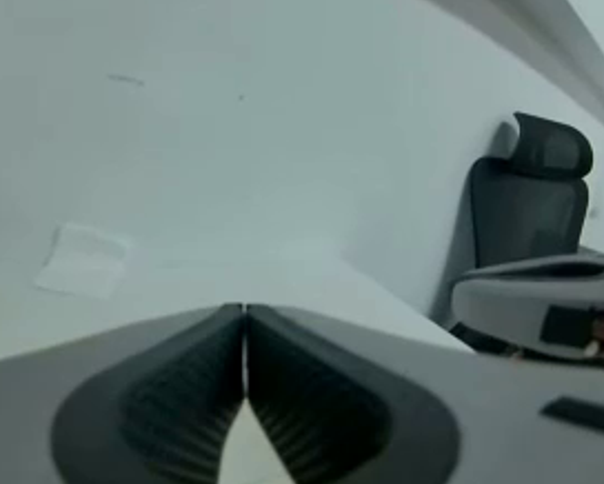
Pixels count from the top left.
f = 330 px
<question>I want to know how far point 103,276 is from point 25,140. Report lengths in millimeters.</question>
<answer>215</answer>
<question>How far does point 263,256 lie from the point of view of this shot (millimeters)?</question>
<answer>608</answer>
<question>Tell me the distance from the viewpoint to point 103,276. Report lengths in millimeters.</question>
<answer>433</answer>
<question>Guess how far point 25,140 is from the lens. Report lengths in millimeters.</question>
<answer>330</answer>
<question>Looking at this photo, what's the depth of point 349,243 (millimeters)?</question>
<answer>715</answer>
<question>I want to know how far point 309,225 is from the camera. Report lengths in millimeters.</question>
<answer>636</answer>
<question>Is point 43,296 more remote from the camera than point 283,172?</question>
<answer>Nope</answer>
